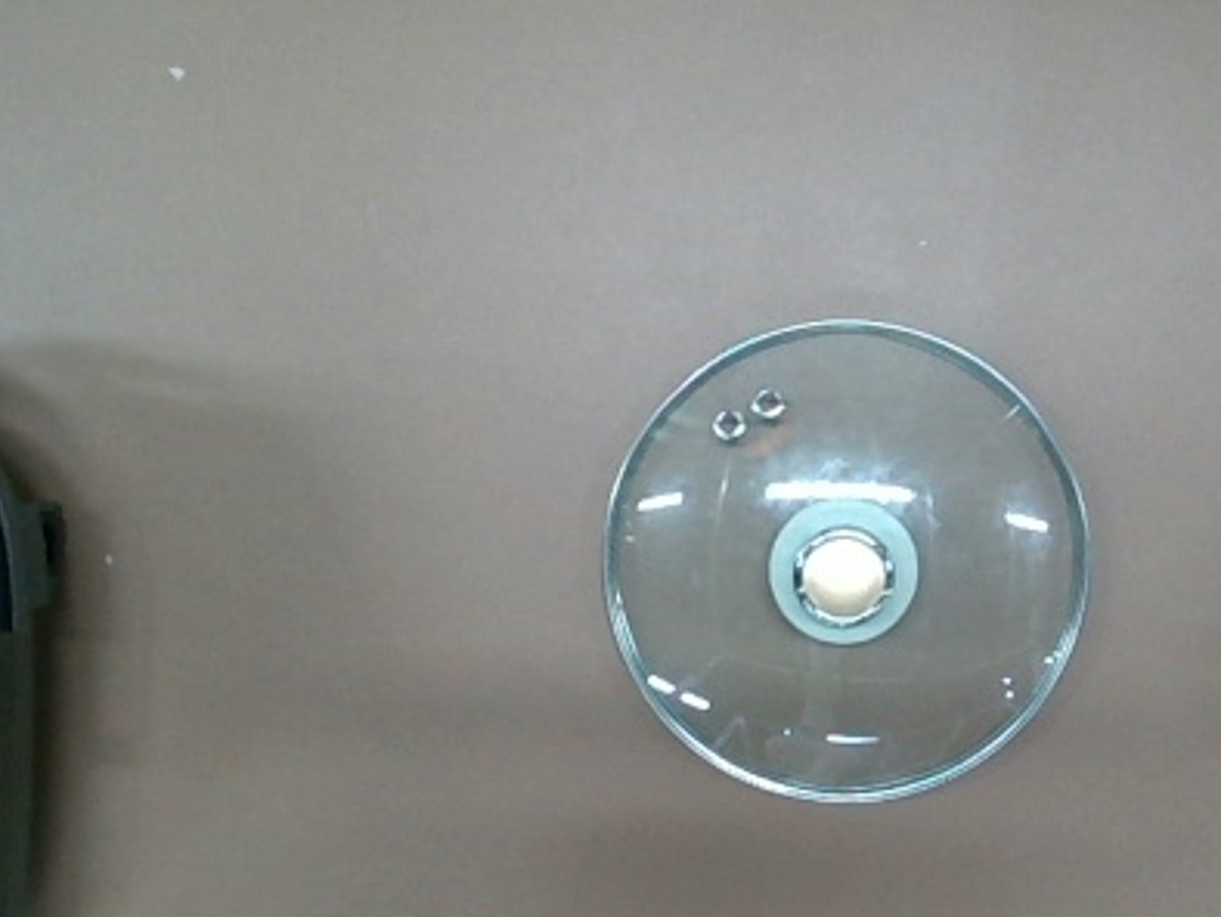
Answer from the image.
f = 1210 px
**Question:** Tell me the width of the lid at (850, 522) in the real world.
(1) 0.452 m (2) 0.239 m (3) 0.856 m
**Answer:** 2

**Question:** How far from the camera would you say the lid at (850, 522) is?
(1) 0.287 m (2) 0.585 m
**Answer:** 2

